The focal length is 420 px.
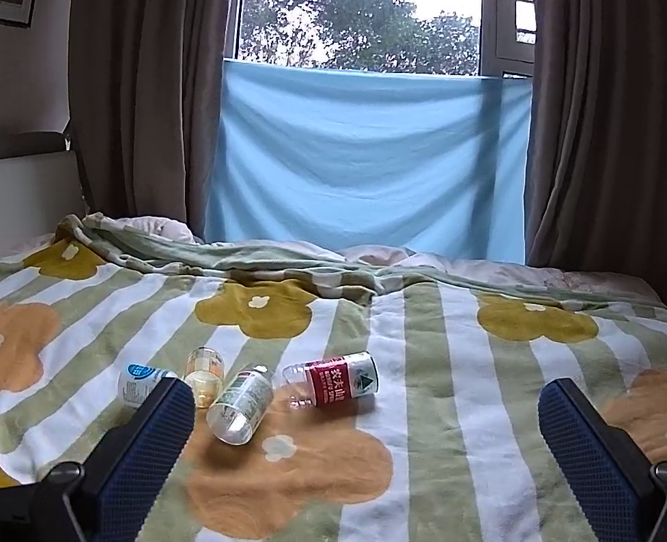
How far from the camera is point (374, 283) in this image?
91.8 centimetres

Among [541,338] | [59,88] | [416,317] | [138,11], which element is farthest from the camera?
[59,88]

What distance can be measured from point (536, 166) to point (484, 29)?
504 millimetres

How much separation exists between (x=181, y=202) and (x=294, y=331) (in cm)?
73.4

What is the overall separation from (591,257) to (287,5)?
131.4cm

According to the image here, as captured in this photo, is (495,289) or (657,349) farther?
(495,289)

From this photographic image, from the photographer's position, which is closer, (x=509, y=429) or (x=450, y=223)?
(x=509, y=429)

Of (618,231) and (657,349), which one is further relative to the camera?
(618,231)

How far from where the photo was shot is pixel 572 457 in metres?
0.09

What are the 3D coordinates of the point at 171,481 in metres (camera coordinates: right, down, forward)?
(-0.185, 0.235, 0.406)

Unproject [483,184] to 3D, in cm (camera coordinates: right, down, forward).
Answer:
(49.0, -28.5, 130.6)

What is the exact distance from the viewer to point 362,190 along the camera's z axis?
1359 millimetres

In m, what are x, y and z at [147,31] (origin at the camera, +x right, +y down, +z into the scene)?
(-0.595, -0.742, 1.067)

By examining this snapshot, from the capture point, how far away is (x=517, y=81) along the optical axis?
1179 millimetres

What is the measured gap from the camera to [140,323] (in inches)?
29.25

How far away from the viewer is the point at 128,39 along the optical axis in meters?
1.10

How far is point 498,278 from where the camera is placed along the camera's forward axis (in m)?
1.04

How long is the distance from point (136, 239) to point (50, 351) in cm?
44.9

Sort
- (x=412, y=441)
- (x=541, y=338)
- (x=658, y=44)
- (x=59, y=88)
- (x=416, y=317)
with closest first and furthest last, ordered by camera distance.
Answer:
(x=412, y=441)
(x=541, y=338)
(x=416, y=317)
(x=658, y=44)
(x=59, y=88)

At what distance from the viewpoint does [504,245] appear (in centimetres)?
134.0

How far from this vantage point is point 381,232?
138.5 cm

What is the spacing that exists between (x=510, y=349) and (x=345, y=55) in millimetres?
1088

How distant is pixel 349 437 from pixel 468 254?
101.5 cm
